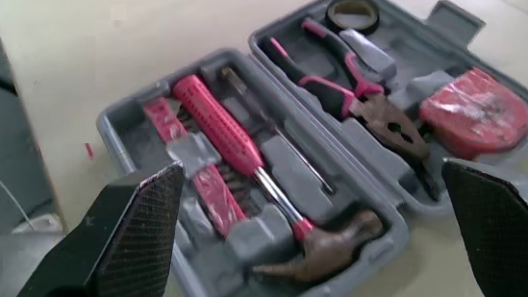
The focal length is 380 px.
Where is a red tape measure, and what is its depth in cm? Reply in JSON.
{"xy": [474, 112], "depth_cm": 23.3}
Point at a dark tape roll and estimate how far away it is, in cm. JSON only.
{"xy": [356, 13], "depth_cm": 32.0}
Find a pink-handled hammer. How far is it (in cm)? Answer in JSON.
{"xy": [251, 167], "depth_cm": 23.8}
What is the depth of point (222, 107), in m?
0.27
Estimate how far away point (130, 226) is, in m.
0.07
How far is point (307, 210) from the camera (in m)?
0.22
